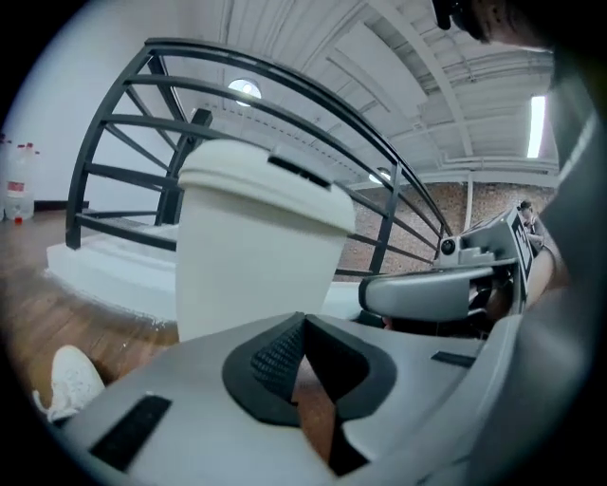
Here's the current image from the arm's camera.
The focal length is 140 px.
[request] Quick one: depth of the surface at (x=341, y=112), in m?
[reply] About 0.542 metres from the camera.
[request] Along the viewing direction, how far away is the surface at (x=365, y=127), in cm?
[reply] 61.3 centimetres or so.
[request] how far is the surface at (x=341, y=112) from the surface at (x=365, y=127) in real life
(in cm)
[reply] Close to 16.3 centimetres.
